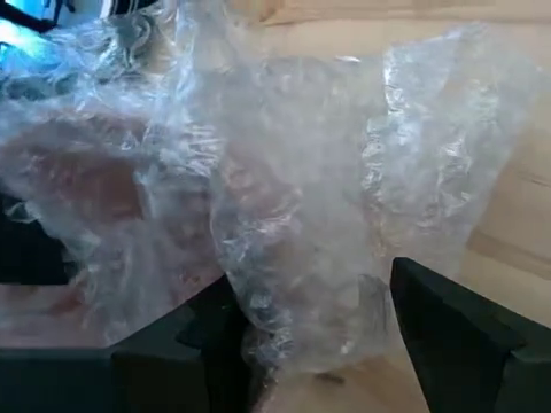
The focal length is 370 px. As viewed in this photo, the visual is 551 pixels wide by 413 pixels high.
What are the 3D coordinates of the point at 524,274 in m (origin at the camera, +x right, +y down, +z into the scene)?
(0.084, 0.023, 0.119)

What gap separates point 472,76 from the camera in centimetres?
13.4

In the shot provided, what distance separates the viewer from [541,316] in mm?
113

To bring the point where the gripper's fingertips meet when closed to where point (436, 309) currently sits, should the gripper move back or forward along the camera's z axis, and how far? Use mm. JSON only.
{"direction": "back", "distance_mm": 31}

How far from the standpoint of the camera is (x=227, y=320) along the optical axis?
0.068 m

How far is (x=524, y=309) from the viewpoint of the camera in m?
0.117

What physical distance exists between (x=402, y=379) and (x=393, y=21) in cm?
17.0

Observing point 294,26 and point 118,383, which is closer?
point 118,383

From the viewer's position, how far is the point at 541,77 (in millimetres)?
127

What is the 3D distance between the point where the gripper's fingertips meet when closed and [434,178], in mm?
54

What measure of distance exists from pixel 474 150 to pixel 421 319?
2.95 inches

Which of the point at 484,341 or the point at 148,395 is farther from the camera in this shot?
the point at 484,341

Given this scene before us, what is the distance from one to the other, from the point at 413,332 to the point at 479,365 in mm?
26

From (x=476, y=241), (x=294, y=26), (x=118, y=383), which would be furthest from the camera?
(x=294, y=26)

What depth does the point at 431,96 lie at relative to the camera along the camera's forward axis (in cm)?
13.4

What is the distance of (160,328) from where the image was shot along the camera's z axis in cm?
6.5

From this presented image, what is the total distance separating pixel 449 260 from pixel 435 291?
6.1cm

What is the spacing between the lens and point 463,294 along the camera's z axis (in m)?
0.078

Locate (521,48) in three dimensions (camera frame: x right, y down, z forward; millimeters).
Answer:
(93, -60, 134)

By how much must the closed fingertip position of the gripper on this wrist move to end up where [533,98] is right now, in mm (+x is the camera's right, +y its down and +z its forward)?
(76, -60, 19)

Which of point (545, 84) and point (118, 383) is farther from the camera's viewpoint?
point (545, 84)

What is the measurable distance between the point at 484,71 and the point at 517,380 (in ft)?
0.389

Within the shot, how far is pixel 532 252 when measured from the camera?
0.391 ft

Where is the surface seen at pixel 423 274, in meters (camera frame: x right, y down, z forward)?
(0.037, 0.017, 0.089)

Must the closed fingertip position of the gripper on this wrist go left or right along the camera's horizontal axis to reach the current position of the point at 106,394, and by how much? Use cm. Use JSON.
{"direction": "left", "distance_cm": 3.3}

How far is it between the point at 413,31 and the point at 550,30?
62mm

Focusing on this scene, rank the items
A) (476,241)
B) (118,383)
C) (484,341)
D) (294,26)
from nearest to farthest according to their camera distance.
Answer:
(118,383) → (484,341) → (476,241) → (294,26)
